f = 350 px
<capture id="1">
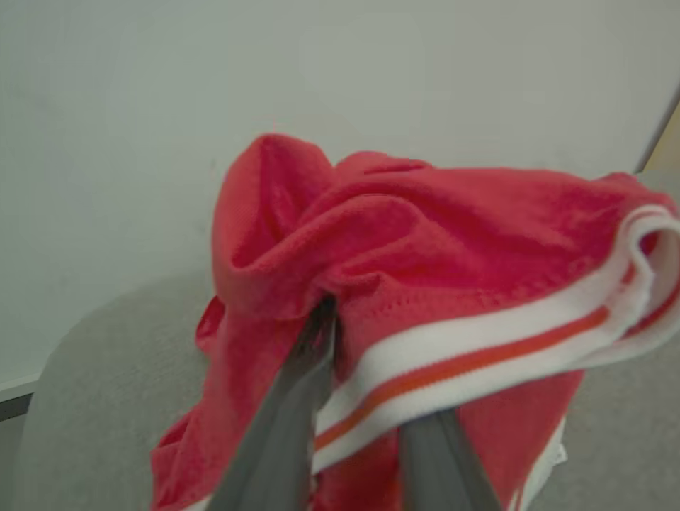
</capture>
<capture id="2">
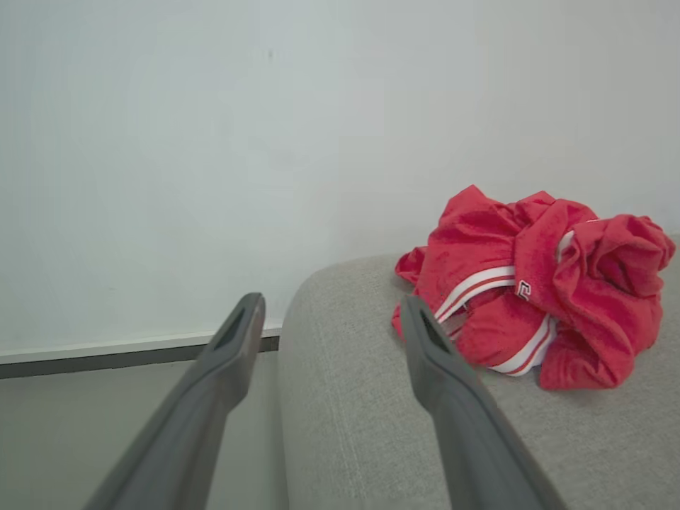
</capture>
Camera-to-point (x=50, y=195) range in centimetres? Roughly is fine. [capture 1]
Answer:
It's about 40 centimeters away.
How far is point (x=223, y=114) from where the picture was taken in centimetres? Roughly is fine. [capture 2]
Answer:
I'd say 58 centimeters.
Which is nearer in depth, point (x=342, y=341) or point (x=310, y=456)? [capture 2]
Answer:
The nearer one is point (x=310, y=456).
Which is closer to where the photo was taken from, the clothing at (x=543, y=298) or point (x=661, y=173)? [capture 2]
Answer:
Closer: the clothing at (x=543, y=298)
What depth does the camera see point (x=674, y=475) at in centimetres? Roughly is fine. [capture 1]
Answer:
It's roughly 12 centimeters from the lens.
